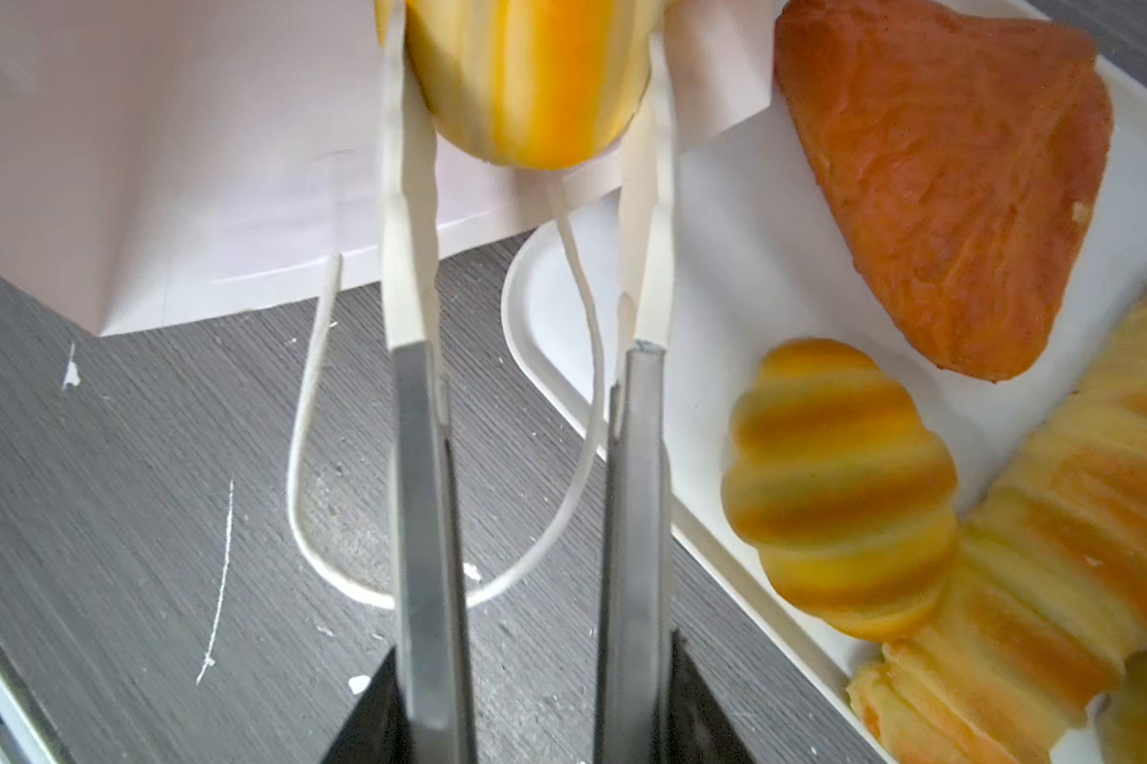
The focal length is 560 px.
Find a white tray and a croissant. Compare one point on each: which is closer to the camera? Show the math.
White tray: pixel (768, 283), depth ≈ 22.0 cm
Croissant: pixel (841, 478), depth ≈ 16.6 cm
Comparison: 16.6 < 22.0
Closer to the camera: croissant
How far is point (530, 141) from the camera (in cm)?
13.2
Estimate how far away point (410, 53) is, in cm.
12.2
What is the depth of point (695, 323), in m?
0.222
